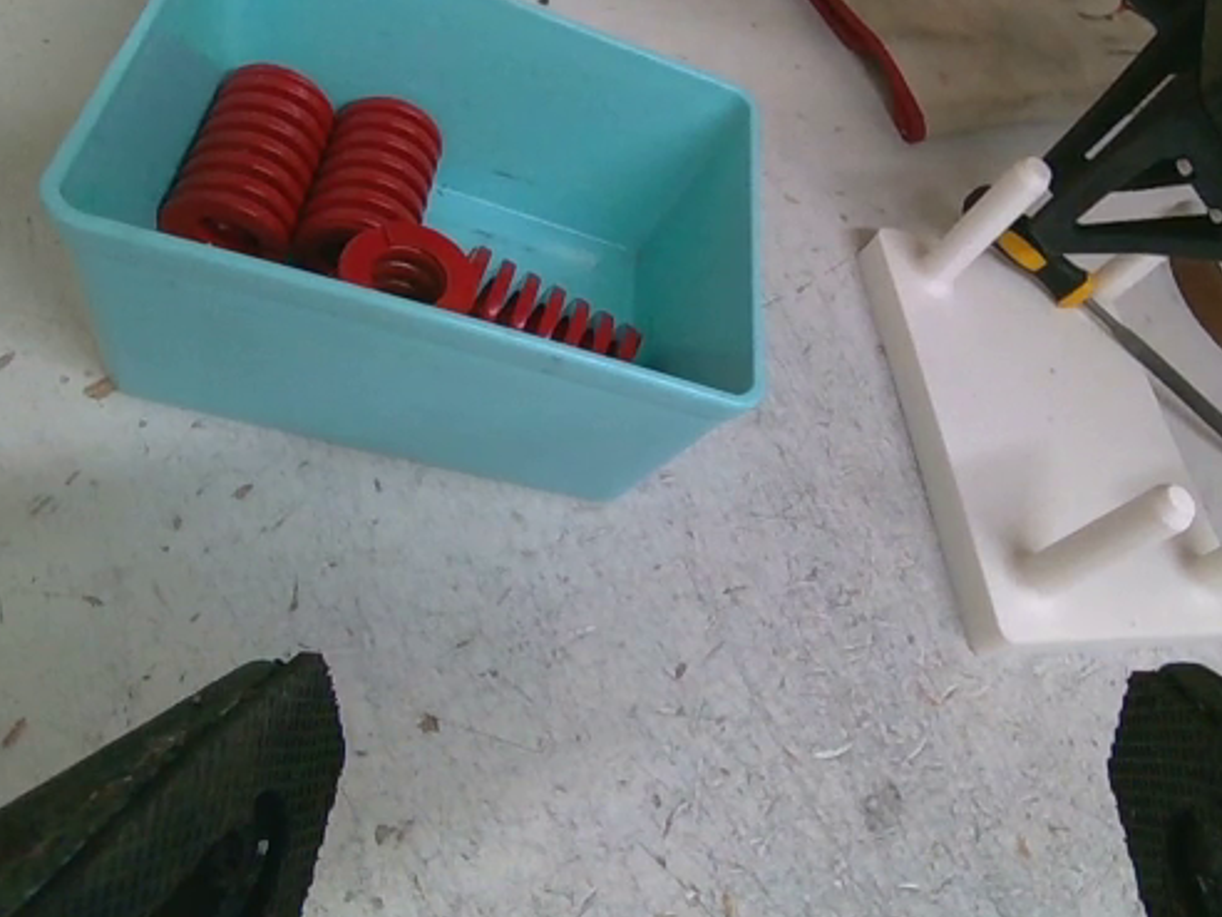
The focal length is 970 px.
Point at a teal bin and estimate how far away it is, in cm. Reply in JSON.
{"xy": [597, 162], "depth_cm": 28.7}
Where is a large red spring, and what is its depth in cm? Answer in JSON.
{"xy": [237, 195], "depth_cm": 22.8}
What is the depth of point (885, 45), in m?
0.430
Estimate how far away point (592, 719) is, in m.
0.235
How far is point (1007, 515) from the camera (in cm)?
31.7
